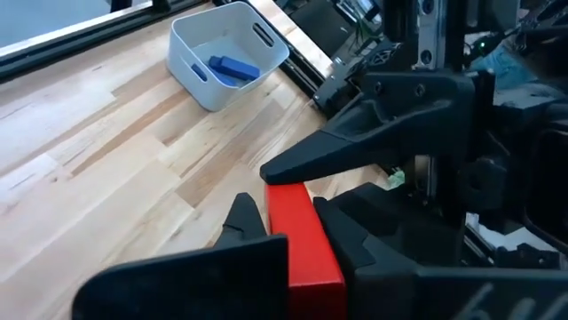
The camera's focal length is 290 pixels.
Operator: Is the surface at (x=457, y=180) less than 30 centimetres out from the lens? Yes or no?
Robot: yes
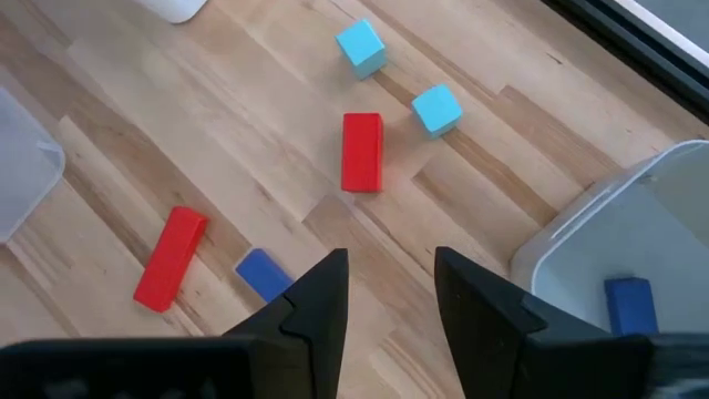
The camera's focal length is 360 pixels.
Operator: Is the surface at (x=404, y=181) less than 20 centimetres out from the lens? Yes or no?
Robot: no
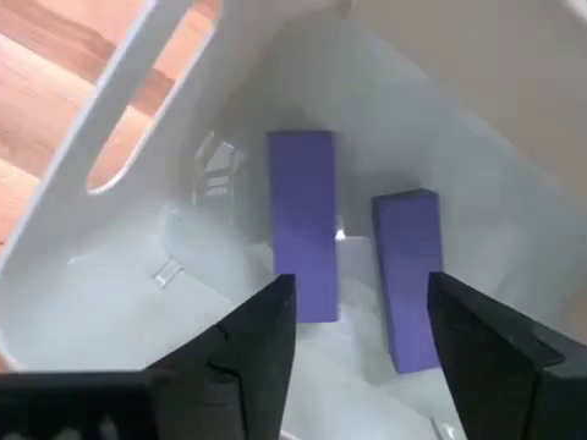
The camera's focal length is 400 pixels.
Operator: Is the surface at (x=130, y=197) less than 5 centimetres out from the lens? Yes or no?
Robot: no
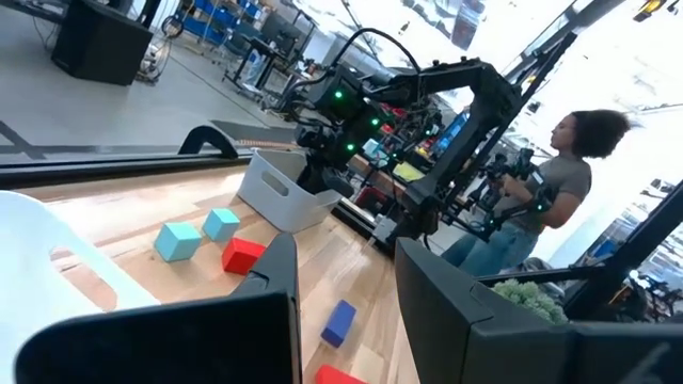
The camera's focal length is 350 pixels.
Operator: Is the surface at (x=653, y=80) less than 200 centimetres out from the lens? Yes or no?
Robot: no
